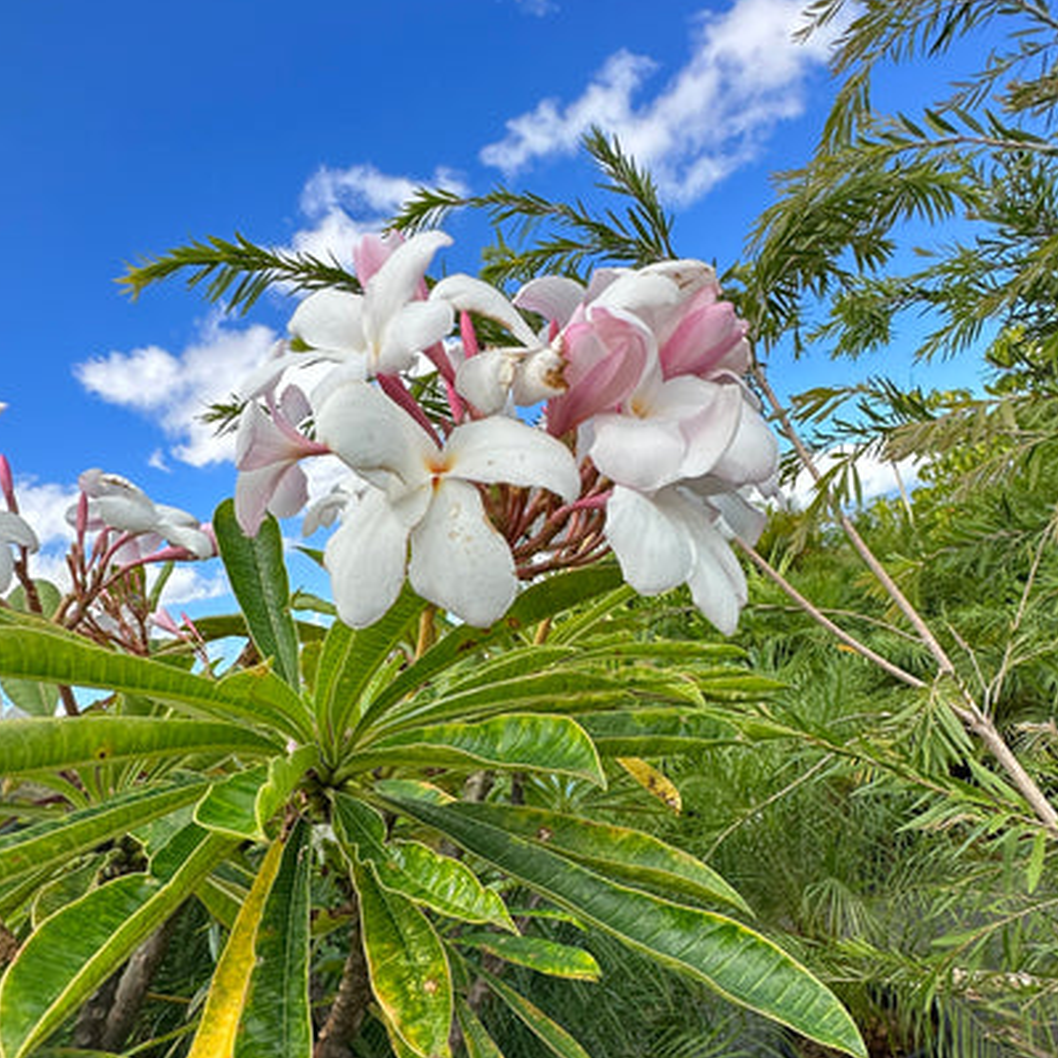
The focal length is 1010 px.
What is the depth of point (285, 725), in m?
0.555
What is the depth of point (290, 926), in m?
0.519
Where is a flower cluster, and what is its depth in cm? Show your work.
Position in the image: (513, 433)
Edge pixels: (242, 422), (772, 444)
Apparent size = √((772 − 242)² + (444 − 422)²) = 530 px
Actual size ≈ 22.2 cm
Depth = focal length × actual size / apparent size = 1010 × 22.2 / 530 = 42.3 cm
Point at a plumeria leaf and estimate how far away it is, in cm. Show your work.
Position in the image: (650, 921)
Edge pixels: (417, 804), (863, 1043)
Apparent size = √((863 − 417)² + (1043 − 804)²) = 506 px
Actual size ≈ 24.2 cm
Depth = focal length × actual size / apparent size = 1010 × 24.2 / 506 = 48.3 cm
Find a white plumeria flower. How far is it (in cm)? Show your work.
Position in the image: (430, 505)
Edge pixels: (327, 550), (566, 449)
Apparent size = √((566 − 327)² + (550 − 449)²) = 259 px
Actual size ≈ 10.1 cm
Depth = focal length × actual size / apparent size = 1010 × 10.1 / 259 = 39.4 cm
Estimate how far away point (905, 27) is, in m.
1.393
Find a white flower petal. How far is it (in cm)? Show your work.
Position in the image: (462, 558)
Edge pixels: (441, 483), (483, 624)
Apparent size = √((483 − 441)² + (624 − 483)²) = 147 px
Actual size ≈ 5.7 cm
Depth = focal length × actual size / apparent size = 1010 × 5.7 / 147 = 39.2 cm
